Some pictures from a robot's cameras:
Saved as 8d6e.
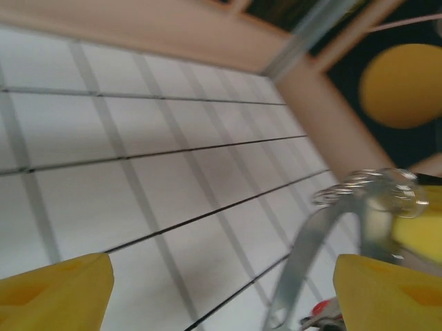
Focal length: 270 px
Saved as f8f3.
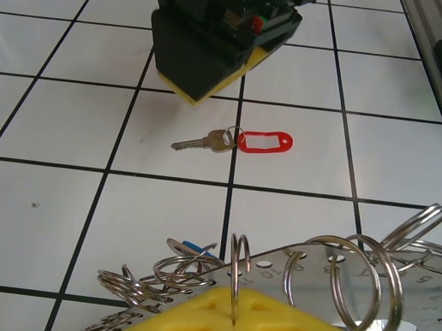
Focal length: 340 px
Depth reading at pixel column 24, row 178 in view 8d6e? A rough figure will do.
251 mm
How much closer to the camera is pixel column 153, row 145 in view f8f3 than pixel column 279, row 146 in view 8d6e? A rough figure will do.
286 mm
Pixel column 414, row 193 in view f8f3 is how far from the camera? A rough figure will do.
272 mm
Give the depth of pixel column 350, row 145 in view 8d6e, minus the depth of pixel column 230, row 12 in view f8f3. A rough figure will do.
499 mm
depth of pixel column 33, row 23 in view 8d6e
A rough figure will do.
355 mm
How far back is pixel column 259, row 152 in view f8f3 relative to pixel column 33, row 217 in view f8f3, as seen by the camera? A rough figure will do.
45 mm
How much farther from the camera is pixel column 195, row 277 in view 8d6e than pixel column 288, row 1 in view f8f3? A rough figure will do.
100 mm
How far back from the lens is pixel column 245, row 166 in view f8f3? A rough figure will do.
282 mm
